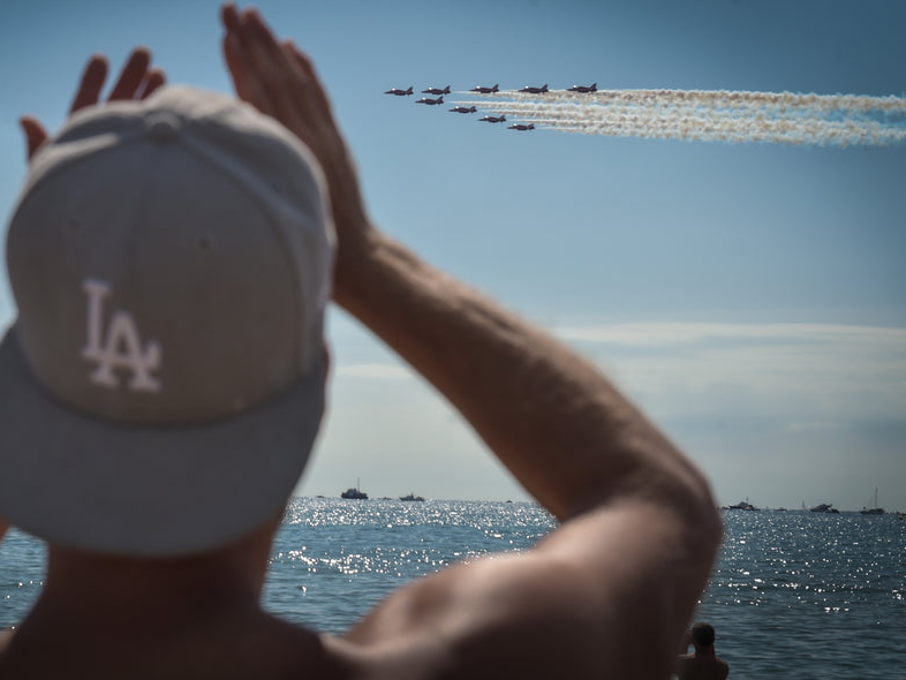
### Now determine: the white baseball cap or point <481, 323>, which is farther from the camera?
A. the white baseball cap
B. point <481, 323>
B

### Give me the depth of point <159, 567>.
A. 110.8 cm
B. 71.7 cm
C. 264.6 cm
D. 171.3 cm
B

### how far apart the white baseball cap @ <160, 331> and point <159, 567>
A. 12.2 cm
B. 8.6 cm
A

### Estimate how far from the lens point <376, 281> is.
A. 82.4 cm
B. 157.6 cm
A

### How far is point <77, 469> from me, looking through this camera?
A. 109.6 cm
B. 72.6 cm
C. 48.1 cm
B

